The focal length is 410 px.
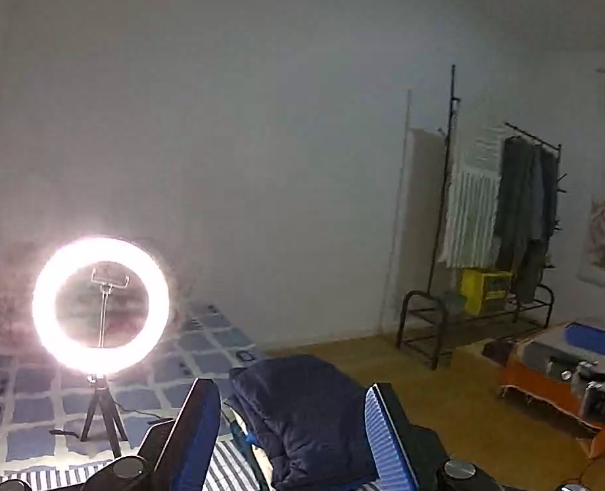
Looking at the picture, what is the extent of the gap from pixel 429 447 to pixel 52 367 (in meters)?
1.32

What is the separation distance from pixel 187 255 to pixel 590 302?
10.445 ft

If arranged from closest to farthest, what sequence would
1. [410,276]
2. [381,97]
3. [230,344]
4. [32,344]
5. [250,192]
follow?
[32,344], [230,344], [250,192], [381,97], [410,276]

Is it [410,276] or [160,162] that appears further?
[410,276]

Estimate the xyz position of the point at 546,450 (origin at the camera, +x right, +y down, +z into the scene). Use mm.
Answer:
(1041, 822, 1315)

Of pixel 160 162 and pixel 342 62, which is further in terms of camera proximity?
pixel 342 62

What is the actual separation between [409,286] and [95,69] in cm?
226.7

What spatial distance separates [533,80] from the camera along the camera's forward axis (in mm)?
3198

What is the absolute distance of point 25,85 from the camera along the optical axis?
131.9 centimetres

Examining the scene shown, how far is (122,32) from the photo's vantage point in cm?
150.2

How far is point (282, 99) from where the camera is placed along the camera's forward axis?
1972mm

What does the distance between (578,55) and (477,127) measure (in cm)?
207.7

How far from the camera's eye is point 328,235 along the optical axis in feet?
7.42

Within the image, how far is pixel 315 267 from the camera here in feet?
7.38

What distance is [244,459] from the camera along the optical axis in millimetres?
767

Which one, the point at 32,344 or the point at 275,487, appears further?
the point at 32,344

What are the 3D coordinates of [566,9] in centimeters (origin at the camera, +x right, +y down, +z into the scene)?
(216.3, -201.6, 239.5)

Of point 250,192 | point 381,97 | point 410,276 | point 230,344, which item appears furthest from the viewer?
point 410,276

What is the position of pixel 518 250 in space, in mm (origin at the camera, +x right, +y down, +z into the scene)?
(1352, -1, 2294)

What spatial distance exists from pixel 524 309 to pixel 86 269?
315.5 centimetres

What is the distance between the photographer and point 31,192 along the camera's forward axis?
1417 mm

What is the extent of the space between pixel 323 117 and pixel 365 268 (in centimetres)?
92.8

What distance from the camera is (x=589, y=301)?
2833mm
